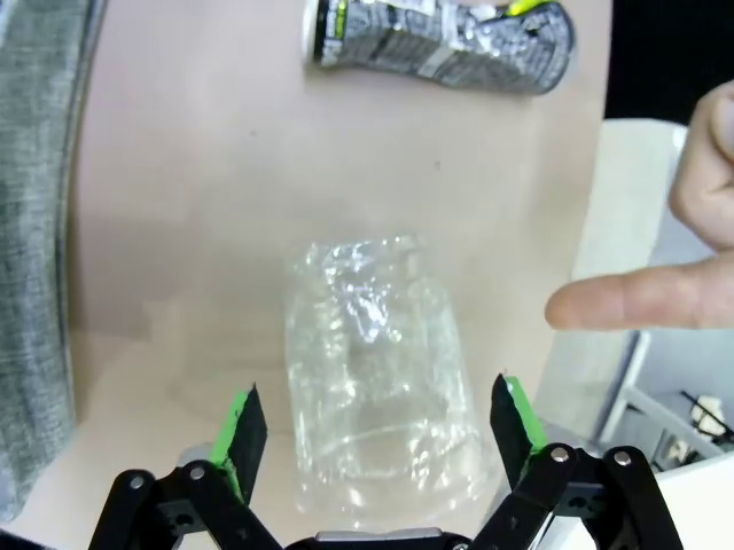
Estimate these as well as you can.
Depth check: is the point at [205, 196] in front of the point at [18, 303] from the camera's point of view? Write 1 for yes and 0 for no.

0

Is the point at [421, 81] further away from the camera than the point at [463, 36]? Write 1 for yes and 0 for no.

1

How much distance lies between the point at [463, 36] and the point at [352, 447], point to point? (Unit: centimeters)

About 20 centimeters

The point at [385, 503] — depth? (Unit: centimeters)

About 24 centimeters

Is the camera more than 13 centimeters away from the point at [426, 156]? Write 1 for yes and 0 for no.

1

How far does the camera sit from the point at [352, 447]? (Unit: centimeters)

About 22 centimeters

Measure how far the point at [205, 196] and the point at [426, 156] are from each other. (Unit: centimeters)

About 10 centimeters

